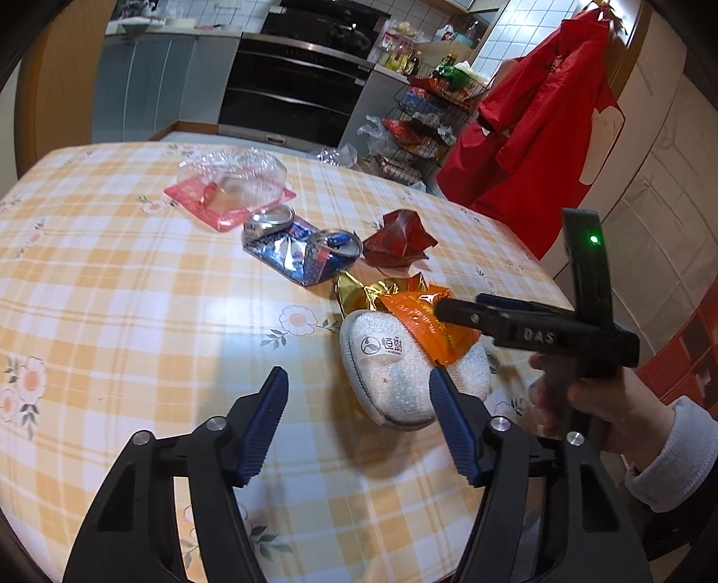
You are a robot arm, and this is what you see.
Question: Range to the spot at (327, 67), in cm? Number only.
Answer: 130.7

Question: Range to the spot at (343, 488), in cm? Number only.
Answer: 14.5

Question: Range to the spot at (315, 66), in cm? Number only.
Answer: 129.1

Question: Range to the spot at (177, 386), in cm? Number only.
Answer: 14.6

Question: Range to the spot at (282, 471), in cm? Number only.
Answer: 13.9

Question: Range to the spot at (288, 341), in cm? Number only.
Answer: 20.4

